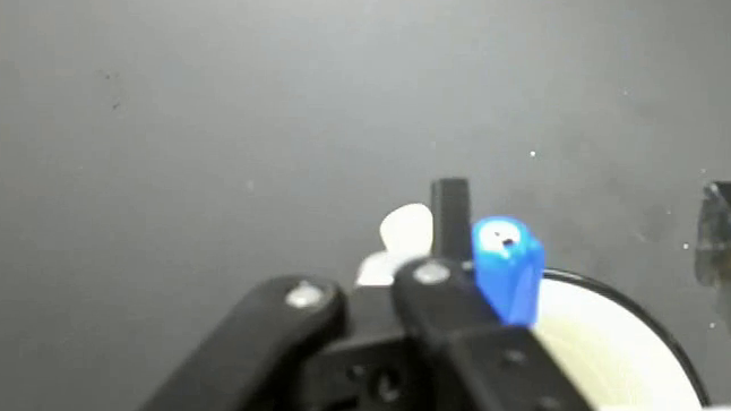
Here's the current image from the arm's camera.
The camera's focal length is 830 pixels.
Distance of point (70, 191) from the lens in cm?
about 33.5 centimetres
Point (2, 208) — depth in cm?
about 33.8 centimetres
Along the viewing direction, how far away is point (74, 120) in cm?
about 34.1 centimetres
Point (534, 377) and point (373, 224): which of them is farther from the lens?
point (373, 224)
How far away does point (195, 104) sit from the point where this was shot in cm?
about 33.6 centimetres
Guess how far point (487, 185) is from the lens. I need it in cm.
about 31.2 centimetres
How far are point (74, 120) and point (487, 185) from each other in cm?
about 16.6 centimetres
